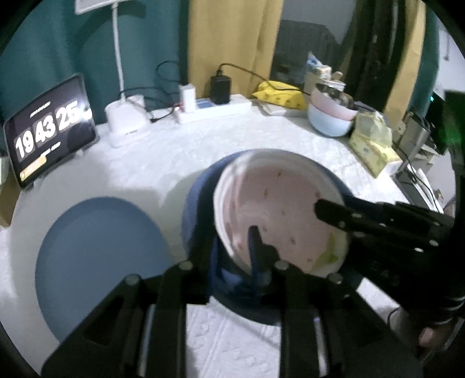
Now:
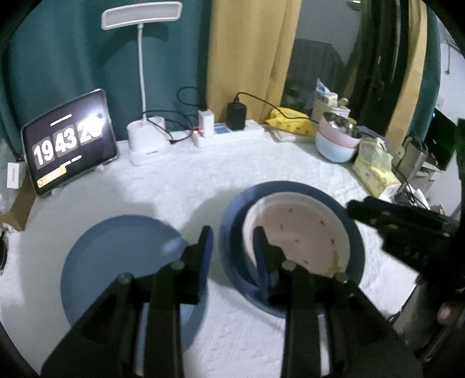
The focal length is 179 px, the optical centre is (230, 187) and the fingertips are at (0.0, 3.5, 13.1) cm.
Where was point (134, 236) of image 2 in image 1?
[104, 220]
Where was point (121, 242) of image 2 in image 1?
[91, 227]
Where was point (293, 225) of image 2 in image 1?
[280, 194]
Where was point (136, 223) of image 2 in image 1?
[105, 205]
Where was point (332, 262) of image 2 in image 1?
[326, 246]
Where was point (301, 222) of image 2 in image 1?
[291, 191]
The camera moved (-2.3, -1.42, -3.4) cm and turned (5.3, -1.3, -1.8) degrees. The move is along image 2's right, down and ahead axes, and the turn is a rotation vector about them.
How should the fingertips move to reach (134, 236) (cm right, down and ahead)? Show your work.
Match in image 1: (104, 220)
Lens distortion: too large to triangulate
Estimated depth ≈ 21.1 cm
Right of the camera ≈ -13.0 cm
Down from the camera ≈ 6.6 cm
Offset = (right, down, depth) − fingertips = (-13.0, 6.6, 21.1) − (0.0, 3.5, 13.1) = (-13.0, 3.1, 8.0) cm
Would the fingertips close on that exact spot? no
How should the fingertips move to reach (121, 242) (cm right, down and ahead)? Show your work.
Match in image 1: (91, 227)
Lens distortion: too large to triangulate
Estimated depth ≈ 20.2 cm
Right of the camera ≈ -15.0 cm
Down from the camera ≈ 7.5 cm
Offset = (right, down, depth) − fingertips = (-15.0, 7.5, 20.2) − (0.0, 3.5, 13.1) = (-15.0, 4.0, 7.1) cm
Would the fingertips close on that exact spot? no
